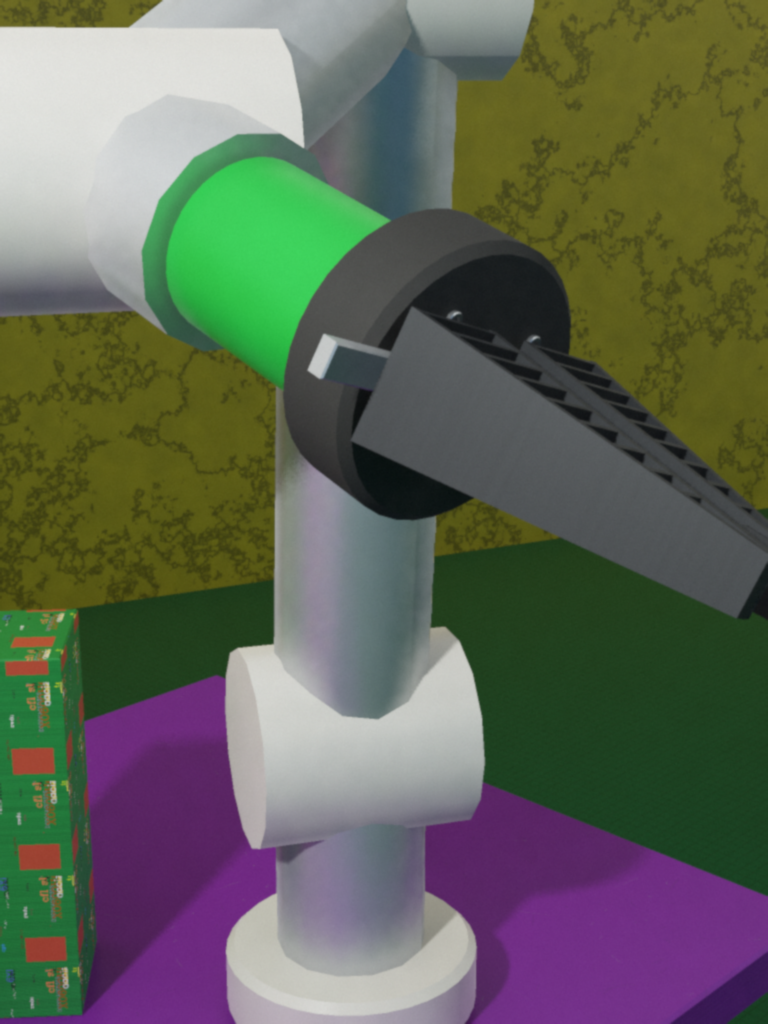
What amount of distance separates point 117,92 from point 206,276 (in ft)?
0.26

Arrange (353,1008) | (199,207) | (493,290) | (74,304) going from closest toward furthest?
(493,290) → (199,207) → (74,304) → (353,1008)

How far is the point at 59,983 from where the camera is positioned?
0.78 m

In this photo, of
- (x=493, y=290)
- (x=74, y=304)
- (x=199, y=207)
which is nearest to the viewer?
(x=493, y=290)

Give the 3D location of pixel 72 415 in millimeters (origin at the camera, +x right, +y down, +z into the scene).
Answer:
(-650, -201, 3290)

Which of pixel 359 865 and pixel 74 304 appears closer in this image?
pixel 74 304

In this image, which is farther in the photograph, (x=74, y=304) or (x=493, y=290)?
(x=74, y=304)

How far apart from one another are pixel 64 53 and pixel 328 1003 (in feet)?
1.46

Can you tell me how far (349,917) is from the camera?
0.74 m

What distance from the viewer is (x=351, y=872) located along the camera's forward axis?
0.74m

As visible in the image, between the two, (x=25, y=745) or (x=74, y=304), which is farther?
(x=25, y=745)

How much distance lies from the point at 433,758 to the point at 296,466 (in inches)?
5.96

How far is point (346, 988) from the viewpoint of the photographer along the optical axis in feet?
2.44

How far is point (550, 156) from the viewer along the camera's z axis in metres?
3.62

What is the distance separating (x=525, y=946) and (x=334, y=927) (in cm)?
14.3

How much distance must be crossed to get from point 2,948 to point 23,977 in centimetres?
1.9

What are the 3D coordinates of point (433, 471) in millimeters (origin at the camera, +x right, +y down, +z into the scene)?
(12, -10, 388)

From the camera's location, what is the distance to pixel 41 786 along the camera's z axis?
2.448ft

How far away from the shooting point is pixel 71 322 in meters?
3.24

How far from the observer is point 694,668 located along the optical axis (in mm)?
3058

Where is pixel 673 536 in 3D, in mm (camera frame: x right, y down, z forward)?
(66, 6, 360)

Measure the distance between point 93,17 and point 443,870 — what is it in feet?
8.40

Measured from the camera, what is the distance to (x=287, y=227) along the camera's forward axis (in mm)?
446
